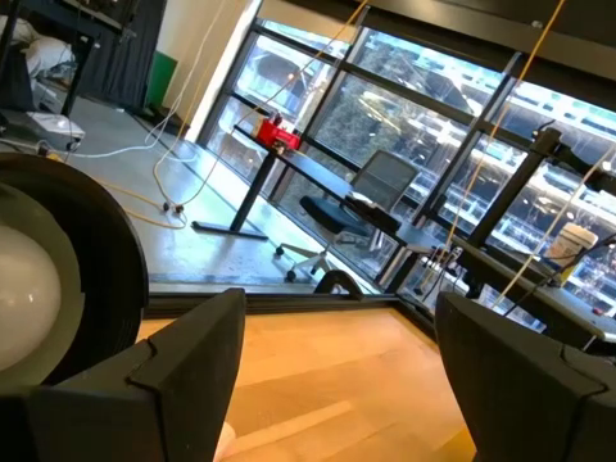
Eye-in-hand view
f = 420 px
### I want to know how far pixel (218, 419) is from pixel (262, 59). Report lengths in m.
About 5.07 m apart.

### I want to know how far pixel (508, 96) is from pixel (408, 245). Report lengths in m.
About 2.05 m apart.

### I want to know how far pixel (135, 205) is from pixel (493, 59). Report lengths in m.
About 2.96 m apart.

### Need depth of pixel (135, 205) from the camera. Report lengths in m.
Roughly 2.78 m from the viewpoint.

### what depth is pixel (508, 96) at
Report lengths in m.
Roughly 3.32 m.

